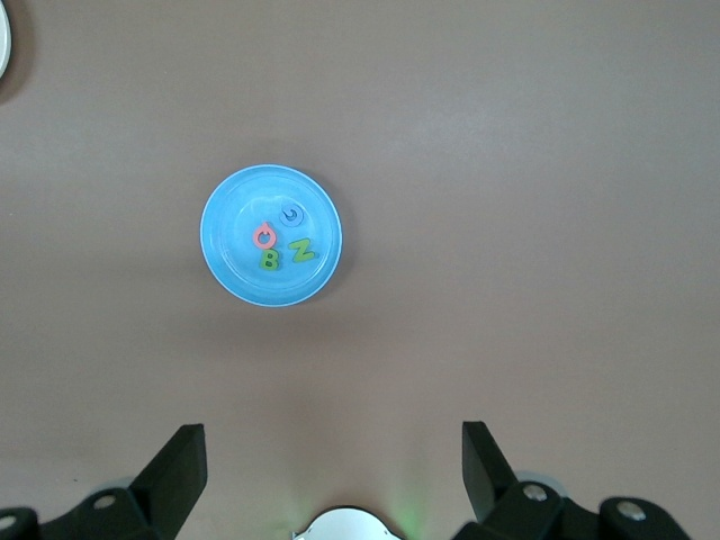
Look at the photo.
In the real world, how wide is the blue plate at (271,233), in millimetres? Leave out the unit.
199
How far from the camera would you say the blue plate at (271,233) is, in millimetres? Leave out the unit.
618
